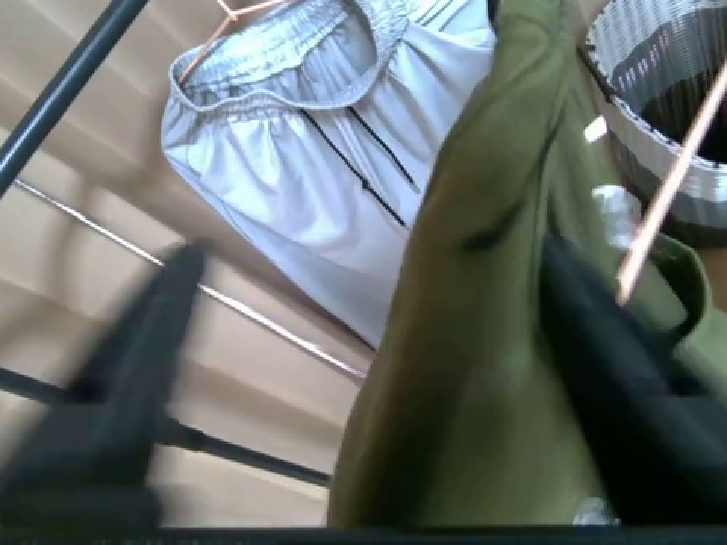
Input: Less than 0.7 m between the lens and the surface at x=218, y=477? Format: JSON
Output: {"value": false}
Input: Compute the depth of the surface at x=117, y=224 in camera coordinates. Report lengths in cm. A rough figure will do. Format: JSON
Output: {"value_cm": 63}
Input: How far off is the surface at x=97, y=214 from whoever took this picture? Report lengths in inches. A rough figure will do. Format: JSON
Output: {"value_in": 24}
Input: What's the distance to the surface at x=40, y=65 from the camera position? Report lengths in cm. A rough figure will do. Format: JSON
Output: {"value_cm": 55}
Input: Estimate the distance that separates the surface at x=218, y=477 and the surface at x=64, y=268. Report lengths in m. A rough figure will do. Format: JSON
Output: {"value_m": 0.56}
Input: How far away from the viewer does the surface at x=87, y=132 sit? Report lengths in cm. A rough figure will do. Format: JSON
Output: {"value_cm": 63}
